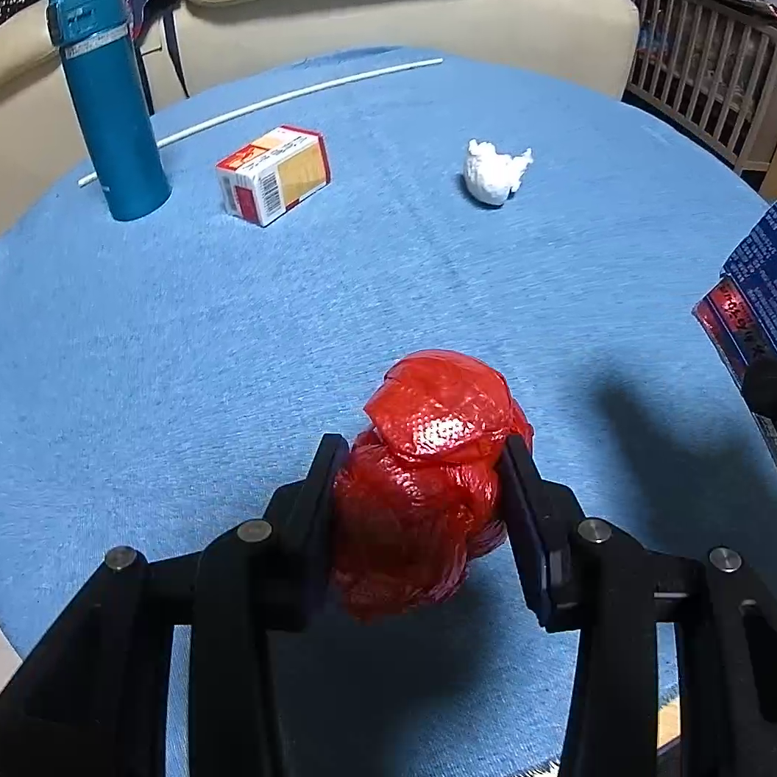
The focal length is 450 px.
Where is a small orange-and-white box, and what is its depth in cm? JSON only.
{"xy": [273, 172], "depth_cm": 31.3}
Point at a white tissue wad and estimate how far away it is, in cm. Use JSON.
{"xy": [490, 176], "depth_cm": 32.9}
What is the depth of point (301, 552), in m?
0.072
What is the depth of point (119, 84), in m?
0.259
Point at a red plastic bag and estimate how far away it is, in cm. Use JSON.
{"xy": [416, 491], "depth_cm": 9.7}
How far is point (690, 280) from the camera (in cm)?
30.6
